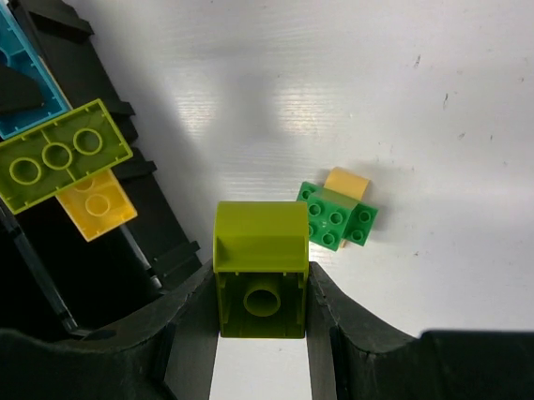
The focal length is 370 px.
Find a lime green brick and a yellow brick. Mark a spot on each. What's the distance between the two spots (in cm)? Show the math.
Lime green brick: pixel (260, 236), depth ≈ 12.7 cm
Yellow brick: pixel (97, 203), depth ≈ 20.2 cm
Gap across the image ≈ 9.5 cm
Depth gap = 20.2 - 12.7 = 7.5 cm
Straight-line distance = √(gap across the image² + depth gap²) = √(9.5² + 7.5²) = 12.1 cm
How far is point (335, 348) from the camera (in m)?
0.07
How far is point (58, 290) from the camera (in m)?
0.34
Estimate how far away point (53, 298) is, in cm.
34.3
